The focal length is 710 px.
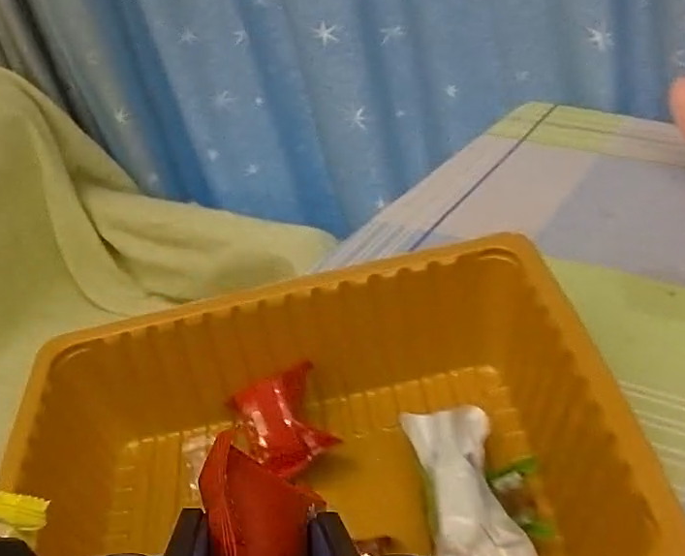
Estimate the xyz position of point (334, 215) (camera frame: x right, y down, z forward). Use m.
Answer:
(-0.011, -0.094, 1.088)

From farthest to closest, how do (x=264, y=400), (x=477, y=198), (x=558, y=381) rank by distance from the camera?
(x=477, y=198) → (x=264, y=400) → (x=558, y=381)

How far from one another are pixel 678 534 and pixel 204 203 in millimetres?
1072

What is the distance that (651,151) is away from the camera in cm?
57.9

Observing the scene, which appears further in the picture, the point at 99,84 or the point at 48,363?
the point at 99,84

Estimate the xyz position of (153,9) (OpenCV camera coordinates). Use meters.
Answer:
(-0.271, -0.408, 1.009)

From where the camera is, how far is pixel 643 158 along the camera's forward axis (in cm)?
57.1

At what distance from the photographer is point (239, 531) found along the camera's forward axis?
4.99 inches

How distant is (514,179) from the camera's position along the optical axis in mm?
573

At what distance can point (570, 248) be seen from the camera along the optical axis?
18.75 inches

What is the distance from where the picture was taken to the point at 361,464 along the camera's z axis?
1.148ft

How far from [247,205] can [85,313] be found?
0.328 metres

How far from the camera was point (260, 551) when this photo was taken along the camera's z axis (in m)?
0.126

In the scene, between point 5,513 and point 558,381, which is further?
point 558,381

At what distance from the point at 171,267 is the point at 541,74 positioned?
62.4cm

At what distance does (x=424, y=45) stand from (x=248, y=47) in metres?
0.310

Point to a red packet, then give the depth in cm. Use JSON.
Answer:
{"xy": [257, 539], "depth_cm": 12.7}

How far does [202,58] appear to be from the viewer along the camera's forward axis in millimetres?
1042
